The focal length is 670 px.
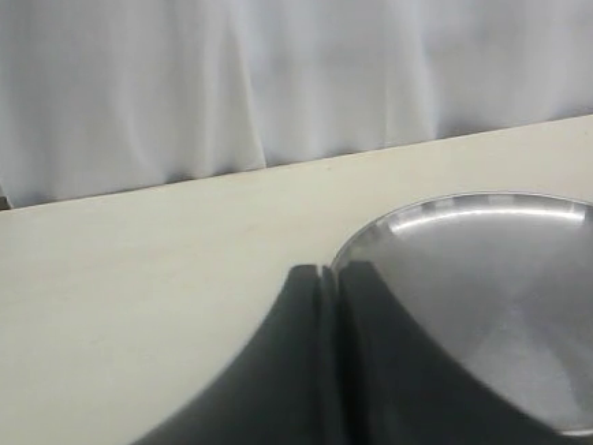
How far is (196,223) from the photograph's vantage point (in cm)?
61.5

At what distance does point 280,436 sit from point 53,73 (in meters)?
0.62

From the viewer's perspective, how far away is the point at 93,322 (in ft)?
1.63

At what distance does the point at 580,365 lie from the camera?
15.37 inches

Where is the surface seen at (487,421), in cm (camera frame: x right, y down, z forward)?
(1.9, 2.0, 6.9)

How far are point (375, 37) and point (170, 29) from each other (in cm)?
19.8

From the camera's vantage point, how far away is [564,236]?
507 millimetres

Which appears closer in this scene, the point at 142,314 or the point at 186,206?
the point at 142,314

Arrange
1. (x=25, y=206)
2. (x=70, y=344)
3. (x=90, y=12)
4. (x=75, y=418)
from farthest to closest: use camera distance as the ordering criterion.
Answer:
1. (x=25, y=206)
2. (x=90, y=12)
3. (x=70, y=344)
4. (x=75, y=418)

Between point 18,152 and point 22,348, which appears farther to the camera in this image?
point 18,152

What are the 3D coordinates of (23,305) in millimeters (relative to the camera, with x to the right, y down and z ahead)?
(-205, 61, 530)

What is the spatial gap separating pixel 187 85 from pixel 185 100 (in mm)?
16

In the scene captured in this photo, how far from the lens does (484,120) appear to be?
2.385 feet

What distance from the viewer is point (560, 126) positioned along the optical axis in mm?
712

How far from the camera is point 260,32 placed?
634 mm

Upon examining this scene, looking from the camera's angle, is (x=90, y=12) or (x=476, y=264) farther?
(x=90, y=12)

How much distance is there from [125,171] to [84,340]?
9.67 inches

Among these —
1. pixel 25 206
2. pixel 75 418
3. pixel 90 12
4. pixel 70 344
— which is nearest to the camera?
pixel 75 418

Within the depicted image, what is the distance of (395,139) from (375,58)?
97mm

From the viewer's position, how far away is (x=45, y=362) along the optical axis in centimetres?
46.5

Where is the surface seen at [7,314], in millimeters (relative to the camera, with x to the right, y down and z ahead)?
(-213, 67, 521)

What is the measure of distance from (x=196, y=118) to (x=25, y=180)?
0.585 ft

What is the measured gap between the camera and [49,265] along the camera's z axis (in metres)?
0.58
